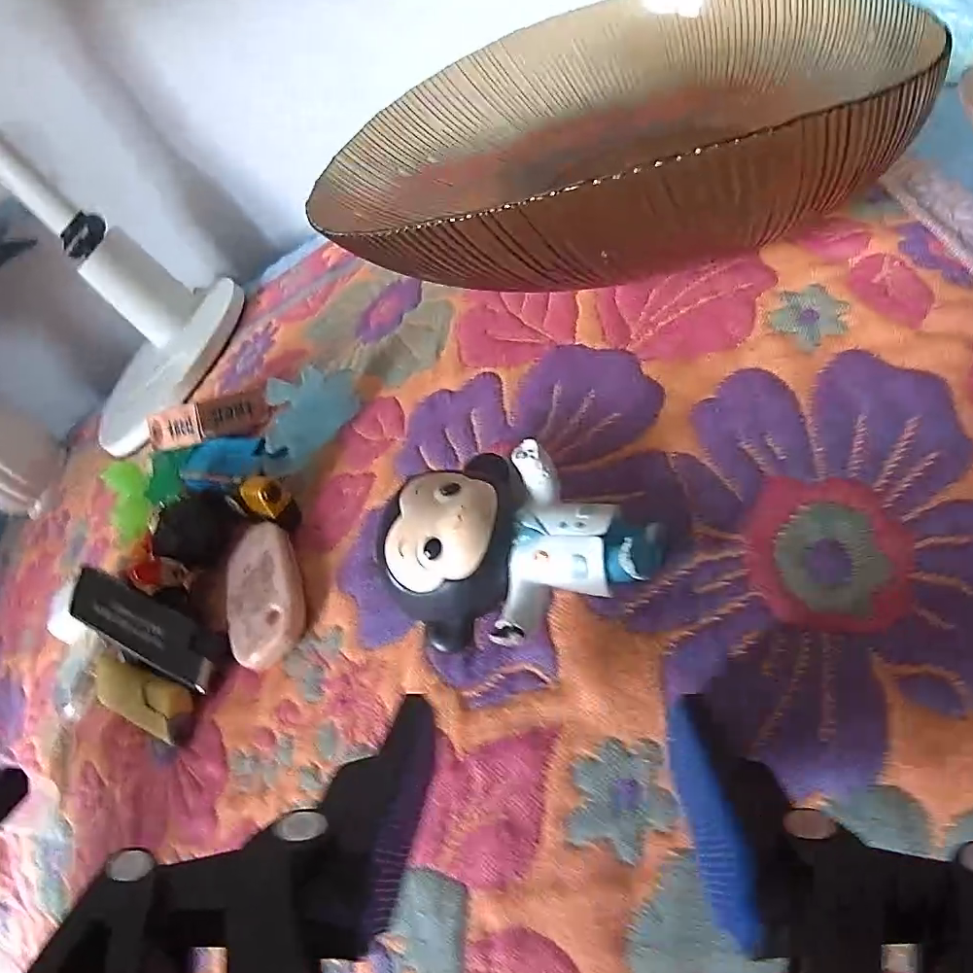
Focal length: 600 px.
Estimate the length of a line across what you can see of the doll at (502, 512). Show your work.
Actual size ≈ 4.1 cm
Edge pixels: (475, 457), (549, 604)
Apparent size = √((549 - 475)² + (604 - 457)²) = 165 px
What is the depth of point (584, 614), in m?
0.148
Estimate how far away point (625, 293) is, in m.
0.200
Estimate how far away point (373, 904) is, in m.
0.068
